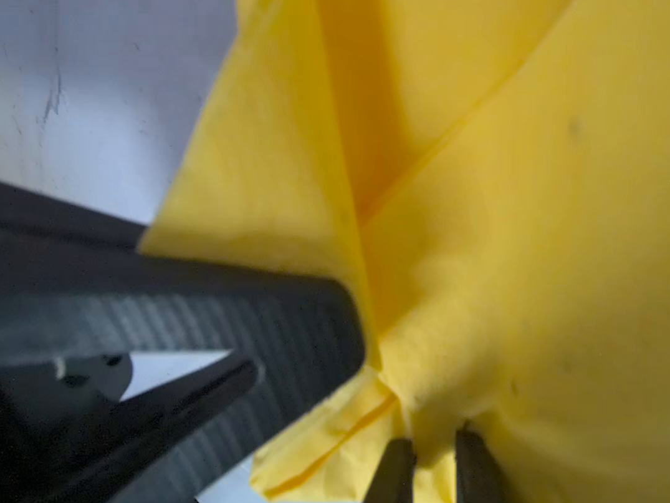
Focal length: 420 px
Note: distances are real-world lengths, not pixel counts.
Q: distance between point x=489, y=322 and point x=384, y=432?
roughly 4.4 centimeters
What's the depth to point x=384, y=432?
10.2 centimeters, roughly.
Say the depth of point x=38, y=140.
I'd say 24.4 centimeters.
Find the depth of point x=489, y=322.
7.2 centimeters from the camera.
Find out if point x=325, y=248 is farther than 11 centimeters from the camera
No
